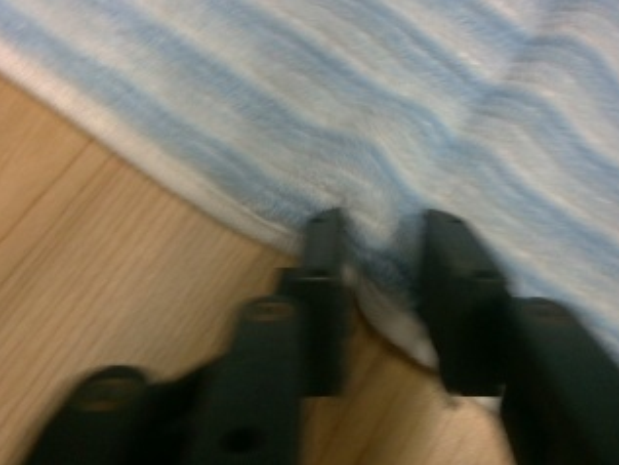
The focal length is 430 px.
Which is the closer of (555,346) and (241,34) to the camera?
(555,346)

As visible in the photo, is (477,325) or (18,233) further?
(18,233)

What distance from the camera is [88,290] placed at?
11.8cm

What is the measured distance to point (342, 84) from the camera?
0.406ft

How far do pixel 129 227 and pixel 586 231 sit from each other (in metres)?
0.129

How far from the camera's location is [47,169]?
122 mm

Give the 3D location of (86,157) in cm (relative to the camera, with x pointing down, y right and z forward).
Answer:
(-2.1, -6.1, 12.2)

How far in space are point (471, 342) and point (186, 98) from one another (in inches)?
3.87

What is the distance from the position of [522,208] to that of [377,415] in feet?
0.236

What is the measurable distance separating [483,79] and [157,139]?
0.317ft

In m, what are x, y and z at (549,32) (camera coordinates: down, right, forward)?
(-0.061, 0.073, 0.123)

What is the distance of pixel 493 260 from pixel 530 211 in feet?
0.164

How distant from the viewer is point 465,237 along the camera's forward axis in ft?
0.287

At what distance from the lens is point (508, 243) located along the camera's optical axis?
0.116 meters

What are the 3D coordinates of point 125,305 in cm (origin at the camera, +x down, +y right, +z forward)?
(2.0, -4.9, 11.7)

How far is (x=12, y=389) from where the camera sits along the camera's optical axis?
0.116 m

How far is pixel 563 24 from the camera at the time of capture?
12.2 centimetres

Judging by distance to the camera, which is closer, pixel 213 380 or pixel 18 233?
pixel 213 380

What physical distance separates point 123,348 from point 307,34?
10.1 cm

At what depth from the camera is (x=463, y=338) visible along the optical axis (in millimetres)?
75

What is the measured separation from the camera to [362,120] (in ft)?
0.404
